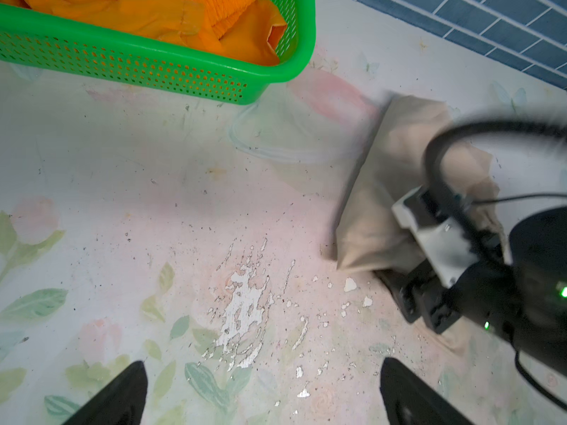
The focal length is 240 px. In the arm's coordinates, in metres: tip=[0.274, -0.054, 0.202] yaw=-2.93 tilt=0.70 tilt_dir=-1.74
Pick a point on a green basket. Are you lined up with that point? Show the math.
Green basket: at (48, 33)
Going straight down, the gripper lands at: (209, 307)
Gap right in the image: about -0.138 m
Gap up in the image: about 0.207 m
Image right, in the arm's axes = (cos(yaw), sin(yaw)) = (cos(-2.93), sin(-2.93)) = (-0.978, -0.210)
Image up, in the arm's axes = (-sin(yaw), cos(yaw)) = (0.210, -0.978)
Move = gap right * image right + gap up * image up = -0.138 * (-0.978, -0.210) + 0.207 * (0.210, -0.978) = (0.178, -0.173) m
Target = tip + move = (0.274, -0.054) + (0.178, -0.173) = (0.452, -0.227) m
Distance to move = sqrt(0.178^2 + (-0.173)^2) = 0.248 m
Lined up (within 0.02 m)? 0.248 >= 0.02, so no
